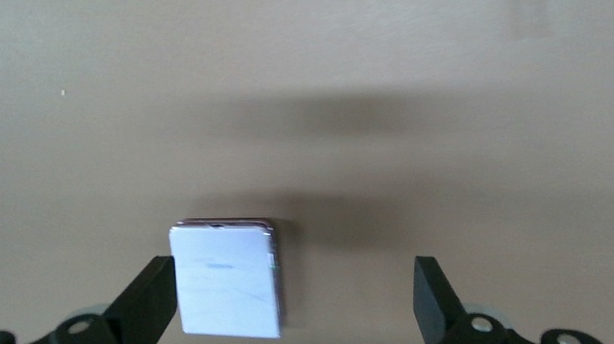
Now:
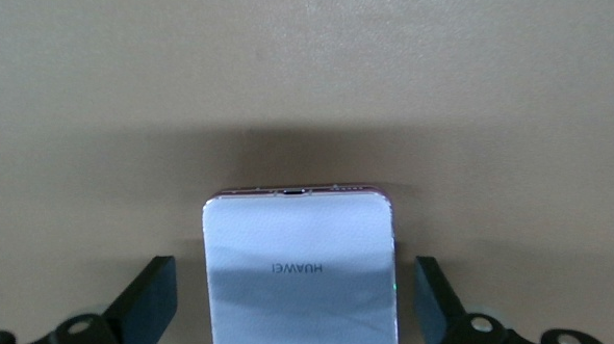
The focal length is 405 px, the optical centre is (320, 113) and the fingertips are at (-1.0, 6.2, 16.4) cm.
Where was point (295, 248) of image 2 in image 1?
[218, 256]
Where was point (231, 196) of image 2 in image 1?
[184, 226]
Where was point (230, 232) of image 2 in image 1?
[184, 246]
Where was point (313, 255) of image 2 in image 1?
[227, 259]
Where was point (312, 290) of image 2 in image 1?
[228, 278]
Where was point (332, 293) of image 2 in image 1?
[238, 280]
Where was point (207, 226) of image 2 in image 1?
[172, 241]
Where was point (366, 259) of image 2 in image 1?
[255, 263]
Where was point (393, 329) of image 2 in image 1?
[271, 301]
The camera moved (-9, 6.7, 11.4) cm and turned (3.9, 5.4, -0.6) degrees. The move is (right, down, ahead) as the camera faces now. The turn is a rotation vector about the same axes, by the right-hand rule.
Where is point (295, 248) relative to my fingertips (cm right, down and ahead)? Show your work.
Same point in image 1: (218, 256)
Lens distortion: small
With the camera's turn undone = (218, 256) rotated by (-3.9, -5.4, 0.6) degrees = (171, 291)
Parallax in x = 171 − 295 = -124 px
Pixels from centre = 171 − 320 = -149 px
Depth = (focal length × move right − pixels from centre × move ahead) ÷ parallax = (405 × (-9) − (-149) × 11.4) ÷ (-124) = (-3645 − (-1698.6)) ÷ (-124) = -1946.4 ÷ (-124) = 15.7 cm
Right of the camera = (x − centre x) × depth ÷ focal length = (295 − 320) × 15.7 ÷ 405 = -1.0 cm
Down from the camera = (y − centre y) × depth ÷ focal length = (248 − 113) × 15.7 ÷ 405 = 5.2 cm
Offset = (right, down, depth) − fingertips = (-1.0, 5.2, 15.7) − (-1.0, 6.2, 16.4) = (0.0, -1.0, -0.7) cm
Would closing now pinch that exact spot? maybe
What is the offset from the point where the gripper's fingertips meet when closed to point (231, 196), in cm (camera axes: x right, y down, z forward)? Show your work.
Same point in image 1: (184, 226)
Lens distortion: small
With the camera's turn undone = (184, 226) rotated by (-3.9, -5.4, 0.6) degrees = (135, 260)
Parallax in x = 135 − 231 = -96 px
Pixels from centre = 135 − 320 = -185 px
Depth = (focal length × move right − pixels from centre × move ahead) ÷ parallax = (405 × (-9) − (-185) × 11.4) ÷ (-96) = (-3645 − (-2109)) ÷ (-96) = -1536 ÷ (-96) = 16.0 cm
Right of the camera = (x − centre x) × depth ÷ focal length = (231 − 320) × 16.0 ÷ 405 = -3.5 cm
Down from the camera = (y − centre y) × depth ÷ focal length = (196 − 113) × 16.0 ÷ 405 = 3.3 cm
Offset = (right, down, depth) − fingertips = (-3.5, 3.3, 16.0) − (-1.0, 6.2, 16.4) = (-2.5, -2.9, -0.4) cm
Would closing now pinch that exact spot? no
